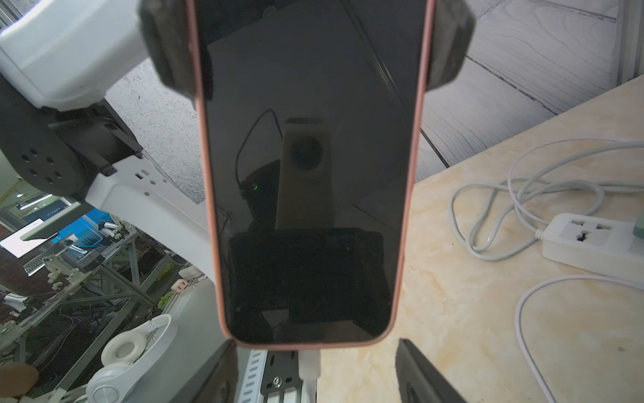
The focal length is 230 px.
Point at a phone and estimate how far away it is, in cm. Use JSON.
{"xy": [312, 72], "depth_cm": 7.3}
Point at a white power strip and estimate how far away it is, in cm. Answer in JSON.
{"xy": [575, 230], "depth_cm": 25.2}
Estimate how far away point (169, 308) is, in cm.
70.4
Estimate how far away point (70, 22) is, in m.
0.16
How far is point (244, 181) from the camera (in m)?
0.08
